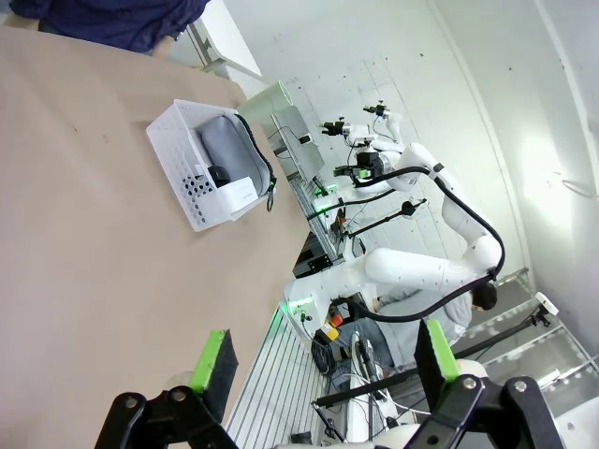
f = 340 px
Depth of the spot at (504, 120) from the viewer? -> 231 centimetres.
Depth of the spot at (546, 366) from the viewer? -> 213 centimetres.
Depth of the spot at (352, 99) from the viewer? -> 289 centimetres.
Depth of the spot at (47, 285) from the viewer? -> 25 centimetres.
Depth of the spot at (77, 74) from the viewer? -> 37 centimetres.
